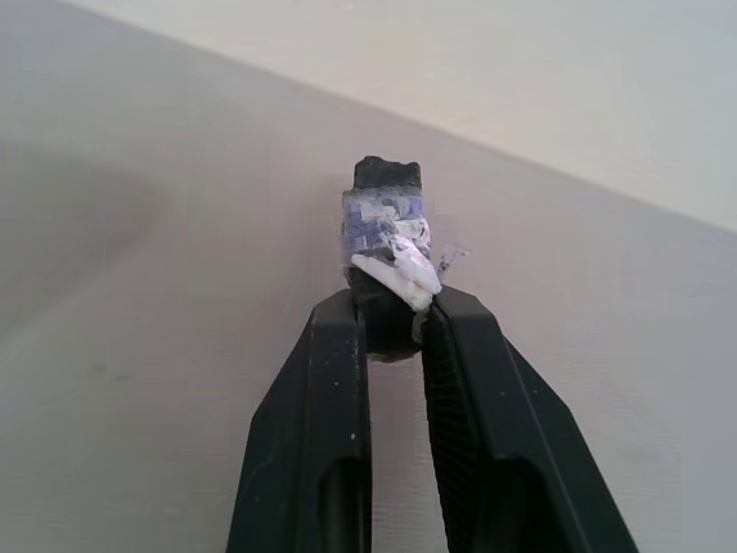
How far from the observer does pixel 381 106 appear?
0.594 feet

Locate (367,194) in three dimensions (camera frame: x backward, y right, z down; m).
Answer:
(-0.105, 0.000, -0.017)

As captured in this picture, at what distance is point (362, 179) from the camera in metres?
0.11

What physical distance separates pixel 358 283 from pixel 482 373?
29 mm

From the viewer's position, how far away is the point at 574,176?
6.65 inches

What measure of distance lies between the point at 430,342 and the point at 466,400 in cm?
1.8

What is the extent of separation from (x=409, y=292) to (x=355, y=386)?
0.083 feet

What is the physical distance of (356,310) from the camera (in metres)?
0.08

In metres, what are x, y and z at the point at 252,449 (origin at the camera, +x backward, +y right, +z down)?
(-0.061, -0.014, 0.021)

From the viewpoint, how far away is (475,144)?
0.569 feet

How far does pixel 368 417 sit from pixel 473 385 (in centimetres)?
1.4

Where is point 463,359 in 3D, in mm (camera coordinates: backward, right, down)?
(-69, 13, 11)

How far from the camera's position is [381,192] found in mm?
105

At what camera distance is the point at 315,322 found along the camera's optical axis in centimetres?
7.6

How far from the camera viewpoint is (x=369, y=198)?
0.10 m

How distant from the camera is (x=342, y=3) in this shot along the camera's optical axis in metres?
0.22
